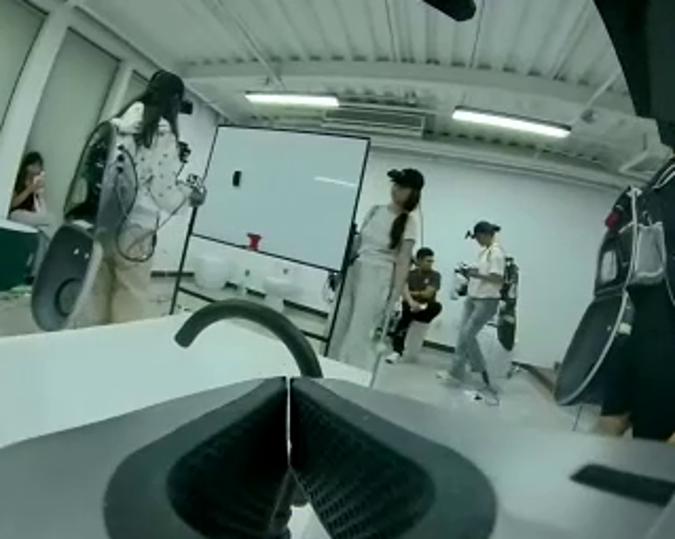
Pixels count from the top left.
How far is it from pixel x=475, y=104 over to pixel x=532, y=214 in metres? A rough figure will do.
Approx. 2.3 m.
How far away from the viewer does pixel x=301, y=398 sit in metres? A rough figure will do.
Approx. 0.1 m.
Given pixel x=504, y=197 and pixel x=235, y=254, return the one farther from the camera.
Pixel x=504, y=197.
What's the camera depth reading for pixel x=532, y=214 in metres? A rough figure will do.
Approx. 5.5 m.
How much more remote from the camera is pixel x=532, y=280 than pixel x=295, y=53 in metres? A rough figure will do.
Approx. 1.3 m.
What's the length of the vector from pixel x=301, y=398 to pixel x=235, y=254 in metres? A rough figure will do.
Approx. 4.5 m.
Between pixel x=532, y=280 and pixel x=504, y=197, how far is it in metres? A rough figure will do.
Approx. 1.6 m.
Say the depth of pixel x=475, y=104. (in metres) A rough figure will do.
Approx. 4.6 m.
